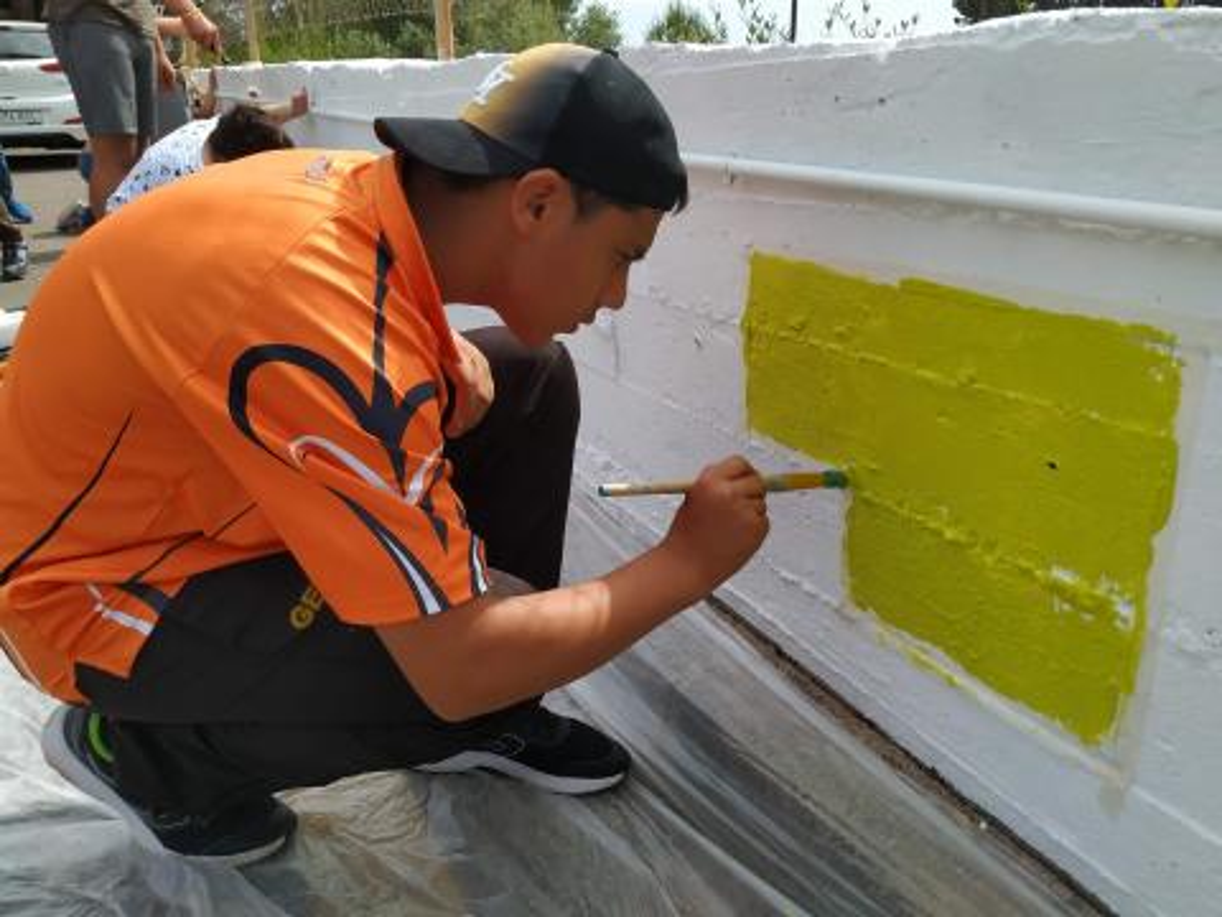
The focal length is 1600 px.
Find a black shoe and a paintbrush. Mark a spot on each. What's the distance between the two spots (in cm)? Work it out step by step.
Black shoe: pixel (154, 826), depth: about 136.5 cm
Paintbrush: pixel (767, 485), depth: about 137.5 cm
Gap across the image: about 60.0 cm
Depth gap = 137.5 - 136.5 = 1.0 cm
Straight-line distance = sqrt(gap across the image^2 + depth gap^2) = sqrt(60.0^2 + 1.0^2) = 60.0 cm
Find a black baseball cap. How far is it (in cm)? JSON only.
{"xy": [556, 128], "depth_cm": 115.4}
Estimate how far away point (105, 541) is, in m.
1.232
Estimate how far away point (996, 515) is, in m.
1.339
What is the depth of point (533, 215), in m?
1.177
